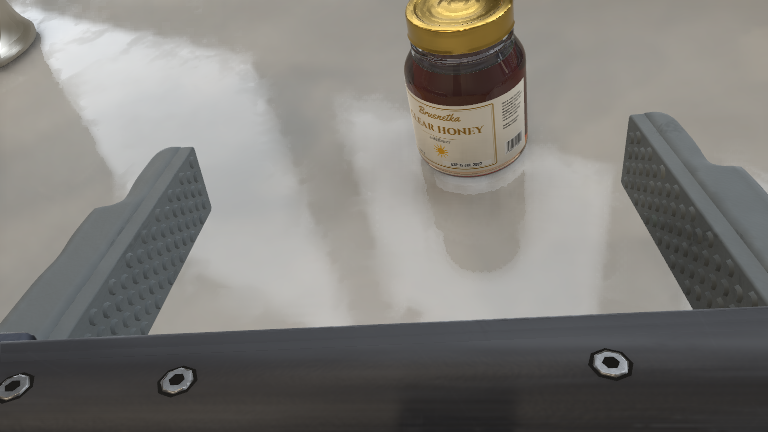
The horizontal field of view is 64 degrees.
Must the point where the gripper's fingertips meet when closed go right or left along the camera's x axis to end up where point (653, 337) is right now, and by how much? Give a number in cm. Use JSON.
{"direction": "right", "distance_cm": 2.5}

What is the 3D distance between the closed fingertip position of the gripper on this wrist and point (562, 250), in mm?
189

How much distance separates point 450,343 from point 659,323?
0.025 m

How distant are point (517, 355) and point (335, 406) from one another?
0.022 m

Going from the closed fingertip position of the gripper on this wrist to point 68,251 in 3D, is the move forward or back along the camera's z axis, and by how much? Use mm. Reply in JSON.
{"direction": "back", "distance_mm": 39}

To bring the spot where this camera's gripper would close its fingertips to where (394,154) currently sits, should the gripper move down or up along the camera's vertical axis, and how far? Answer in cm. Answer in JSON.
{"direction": "up", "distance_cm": 2.7}

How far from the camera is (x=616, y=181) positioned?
0.354 metres

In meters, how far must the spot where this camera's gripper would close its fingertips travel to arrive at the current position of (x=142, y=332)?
0.077

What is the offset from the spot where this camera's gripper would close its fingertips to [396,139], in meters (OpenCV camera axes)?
(0.002, -0.038, 0.254)

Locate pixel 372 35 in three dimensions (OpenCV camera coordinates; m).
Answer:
(-0.010, -0.151, 0.518)

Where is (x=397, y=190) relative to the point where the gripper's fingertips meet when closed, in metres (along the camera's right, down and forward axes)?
(0.002, -0.002, 0.219)

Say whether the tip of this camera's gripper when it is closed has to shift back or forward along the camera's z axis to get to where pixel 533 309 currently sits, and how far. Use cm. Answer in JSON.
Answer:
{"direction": "forward", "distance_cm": 14.2}

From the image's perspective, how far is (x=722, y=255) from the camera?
0.107 metres

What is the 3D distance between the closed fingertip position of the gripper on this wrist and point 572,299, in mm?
176

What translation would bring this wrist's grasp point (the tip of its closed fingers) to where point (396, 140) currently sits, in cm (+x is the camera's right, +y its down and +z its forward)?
(0.2, -3.7, 25.3)

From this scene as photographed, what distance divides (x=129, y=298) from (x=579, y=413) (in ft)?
0.304

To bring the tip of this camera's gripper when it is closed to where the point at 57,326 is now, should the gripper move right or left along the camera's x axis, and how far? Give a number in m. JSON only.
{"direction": "left", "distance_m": 0.062}

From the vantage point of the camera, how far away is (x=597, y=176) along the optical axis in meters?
0.360

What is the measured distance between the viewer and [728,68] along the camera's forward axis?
40.5cm

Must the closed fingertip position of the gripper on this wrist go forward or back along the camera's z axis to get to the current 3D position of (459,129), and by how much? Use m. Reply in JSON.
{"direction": "forward", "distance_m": 0.183}
